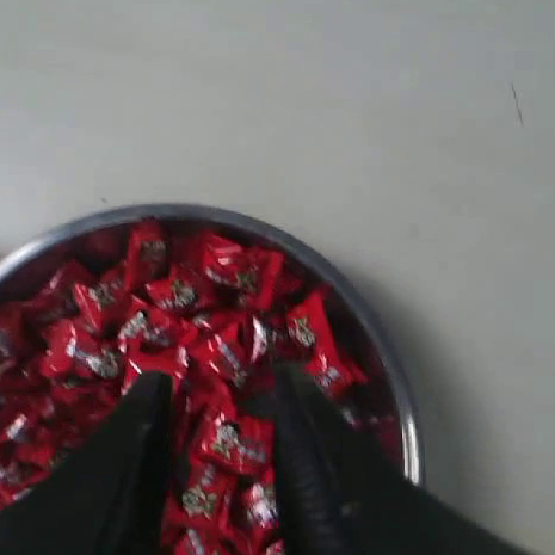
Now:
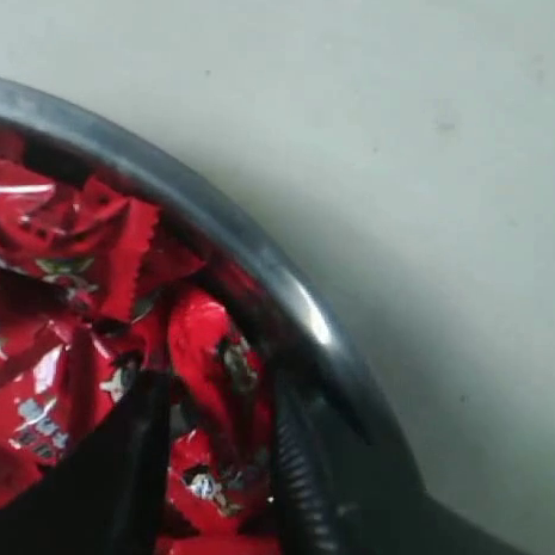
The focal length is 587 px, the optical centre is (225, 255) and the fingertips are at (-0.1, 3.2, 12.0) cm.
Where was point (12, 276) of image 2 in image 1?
[221, 287]
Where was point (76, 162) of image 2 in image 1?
[250, 238]
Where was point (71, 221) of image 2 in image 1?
[247, 260]
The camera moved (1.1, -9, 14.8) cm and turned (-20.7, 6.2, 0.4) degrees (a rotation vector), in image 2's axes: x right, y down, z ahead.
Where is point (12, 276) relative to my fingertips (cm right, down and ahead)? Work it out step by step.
Same point in image 1: (221, 287)
Lens distortion: small
Without the rotation = (221, 287) rotated by (20.7, -6.2, -0.4) degrees = (154, 69)
Parallax in y = 69 − 276 = -207 px
Pixels from centre = 69 − 255 = -186 px
Depth = (focal length × move down − pixels from centre × move ahead) ÷ parallax = (587 × (-9) − (-186) × 14.8) ÷ (-207) = (-5283 − (-2752.8)) ÷ (-207) = -2530.2 ÷ (-207) = 12.2 cm
Right of the camera = (x − centre x) × depth ÷ focal length = (12 − 225) × 12.2 ÷ 587 = -4.4 cm
Down from the camera = (y − centre y) × depth ÷ focal length = (276 − 255) × 12.2 ÷ 587 = 0.4 cm
Offset = (right, down, depth) − fingertips = (-4.4, 0.4, 12.2) − (-0.1, 3.2, 12.0) = (-4.3, -2.8, 0.2) cm
Would closing now pinch that exact spot? no
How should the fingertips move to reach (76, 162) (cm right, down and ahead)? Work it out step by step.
Same point in image 1: (250, 238)
Lens distortion: small
Without the rotation = (250, 238) rotated by (20.7, -6.2, -0.4) degrees = (184, 13)
Parallax in y = 13 − 162 = -149 px
Pixels from centre = 13 − 255 = -242 px
Depth = (focal length × move down − pixels from centre × move ahead) ÷ parallax = (587 × (-9) − (-242) × 14.8) ÷ (-149) = (-5283 − (-3581.6)) ÷ (-149) = -1701.4 ÷ (-149) = 11.4 cm
Right of the camera = (x − centre x) × depth ÷ focal length = (76 − 225) × 11.4 ÷ 587 = -2.9 cm
Down from the camera = (y − centre y) × depth ÷ focal length = (162 − 255) × 11.4 ÷ 587 = -1.8 cm
Offset = (right, down, depth) − fingertips = (-2.9, -1.8, 11.4) − (-0.1, 3.2, 12.0) = (-2.8, -5.0, -0.6) cm
Would closing now pinch that exact spot? no
